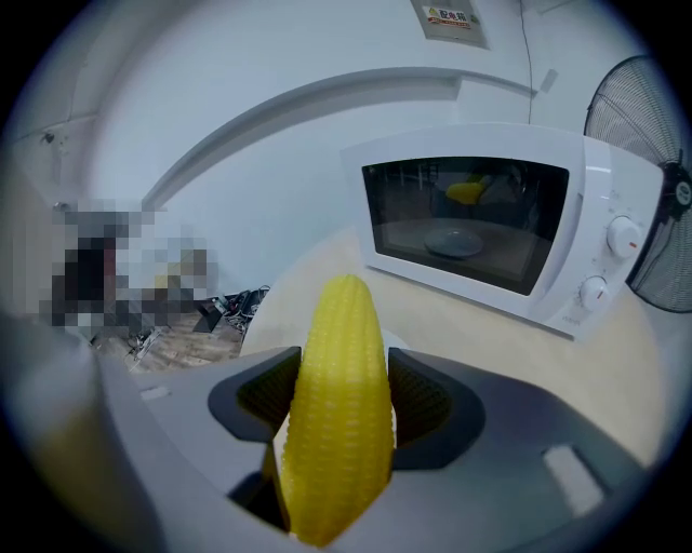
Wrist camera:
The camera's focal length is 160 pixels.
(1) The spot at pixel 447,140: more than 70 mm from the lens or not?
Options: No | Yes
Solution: Yes
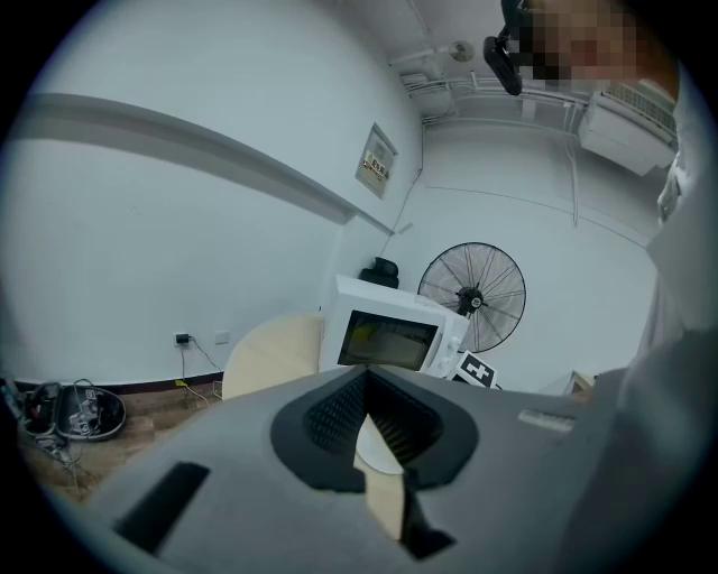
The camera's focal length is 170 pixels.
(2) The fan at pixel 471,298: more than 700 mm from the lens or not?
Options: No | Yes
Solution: Yes
